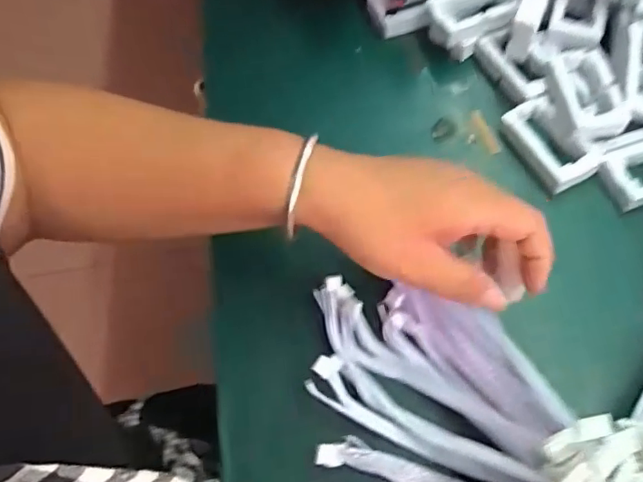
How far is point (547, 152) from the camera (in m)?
0.385
